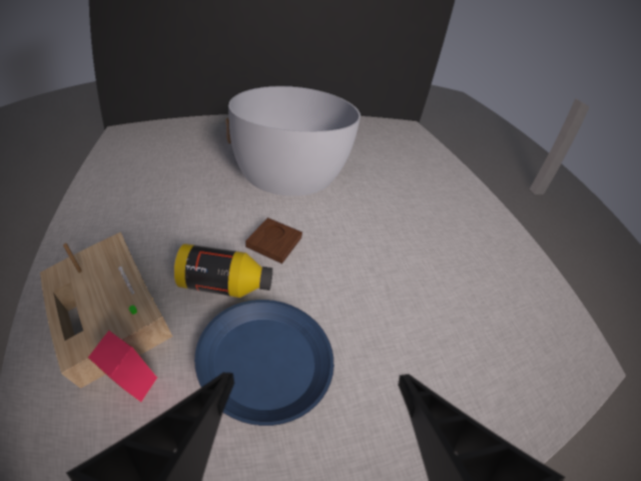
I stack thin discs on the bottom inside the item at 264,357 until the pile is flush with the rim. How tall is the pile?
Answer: 0.6in
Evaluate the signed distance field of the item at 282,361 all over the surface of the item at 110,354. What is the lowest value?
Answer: 1.9in
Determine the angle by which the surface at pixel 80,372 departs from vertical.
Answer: 0°
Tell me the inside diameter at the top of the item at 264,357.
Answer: 5.9in
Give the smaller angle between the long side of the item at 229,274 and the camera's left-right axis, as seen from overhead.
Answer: 3°
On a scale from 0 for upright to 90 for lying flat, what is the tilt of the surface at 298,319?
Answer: 50°
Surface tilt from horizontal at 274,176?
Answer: 76°
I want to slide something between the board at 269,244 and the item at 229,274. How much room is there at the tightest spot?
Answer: 1.6in
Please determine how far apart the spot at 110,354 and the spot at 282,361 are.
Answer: 7.5in
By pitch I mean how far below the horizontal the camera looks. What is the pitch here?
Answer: 44°
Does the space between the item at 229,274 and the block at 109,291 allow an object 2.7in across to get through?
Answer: no
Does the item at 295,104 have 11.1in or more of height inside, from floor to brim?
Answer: no
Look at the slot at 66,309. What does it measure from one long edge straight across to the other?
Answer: 1.1in
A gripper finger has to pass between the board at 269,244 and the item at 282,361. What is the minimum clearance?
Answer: 3.0in
